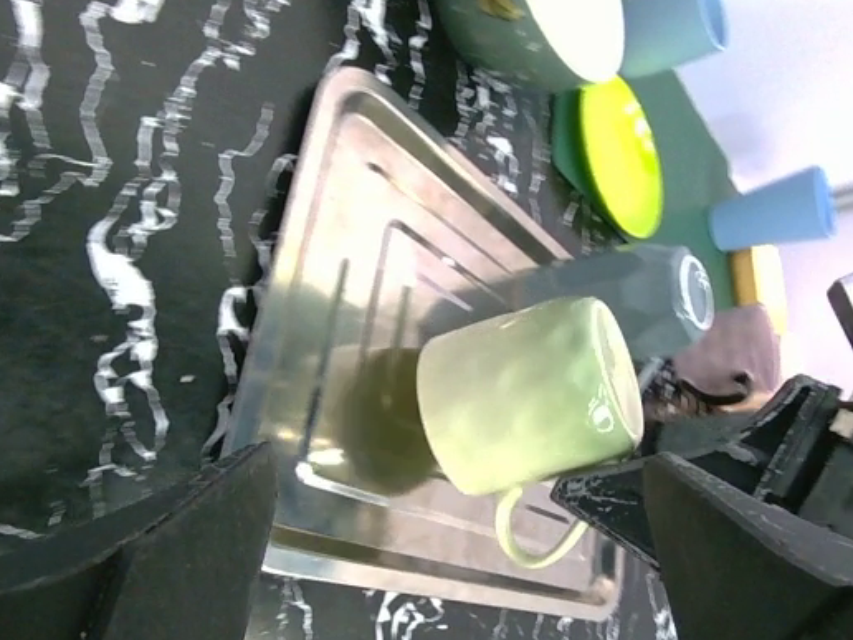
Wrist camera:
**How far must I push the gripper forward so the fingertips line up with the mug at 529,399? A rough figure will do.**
The approach depth from the fingertips to the mug at 529,399 is about 0.10 meters.

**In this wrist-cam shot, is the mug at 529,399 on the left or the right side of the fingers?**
To grasp the mug at 529,399, the jaws have to slide right.

